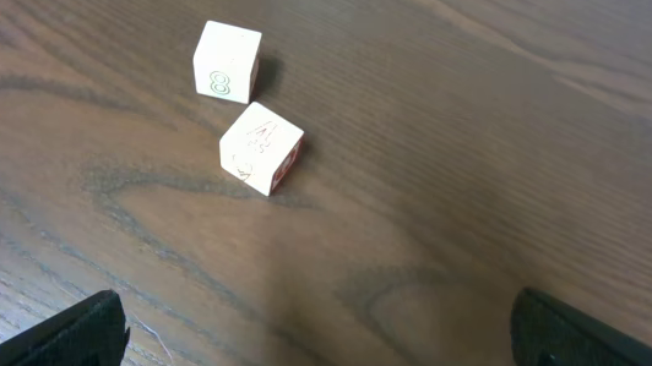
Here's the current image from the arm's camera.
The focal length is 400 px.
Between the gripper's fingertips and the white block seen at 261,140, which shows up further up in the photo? the white block seen at 261,140
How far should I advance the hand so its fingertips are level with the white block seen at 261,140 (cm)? roughly 10.5 cm
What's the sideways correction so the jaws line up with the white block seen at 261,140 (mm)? 24 mm left
